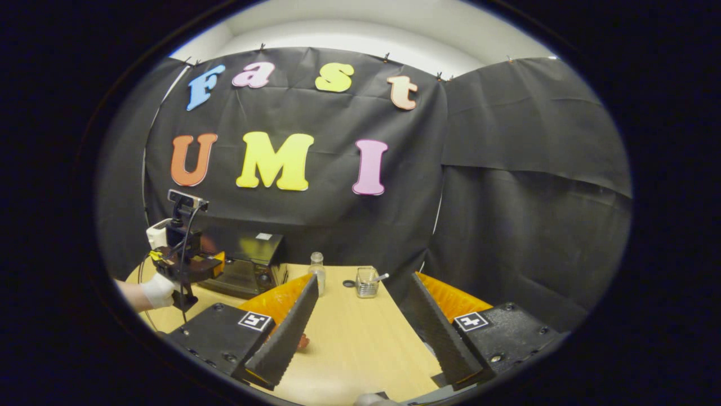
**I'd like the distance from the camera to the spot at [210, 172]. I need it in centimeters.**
65 cm

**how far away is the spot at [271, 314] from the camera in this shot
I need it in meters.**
0.08 m

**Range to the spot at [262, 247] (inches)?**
20 in

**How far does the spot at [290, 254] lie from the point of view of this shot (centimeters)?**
85 cm

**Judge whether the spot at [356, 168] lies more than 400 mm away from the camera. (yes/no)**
Yes

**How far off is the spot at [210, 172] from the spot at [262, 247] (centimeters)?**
57 cm

